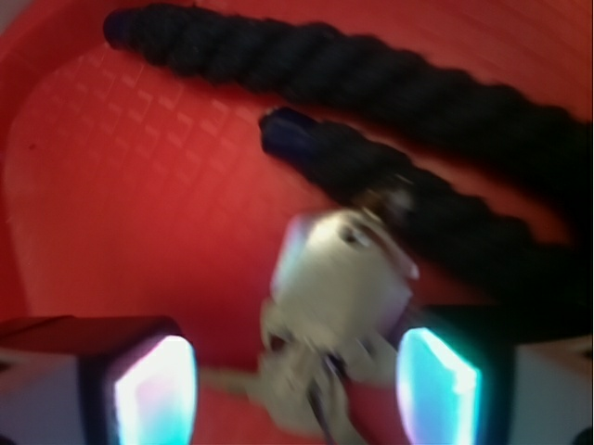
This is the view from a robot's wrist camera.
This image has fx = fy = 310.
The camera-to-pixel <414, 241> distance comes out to 68 mm.
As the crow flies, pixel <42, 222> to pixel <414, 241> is 119 mm.
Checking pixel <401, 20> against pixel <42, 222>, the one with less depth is pixel <401, 20>.
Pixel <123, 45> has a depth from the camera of 84 mm.
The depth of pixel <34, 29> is 85 mm.
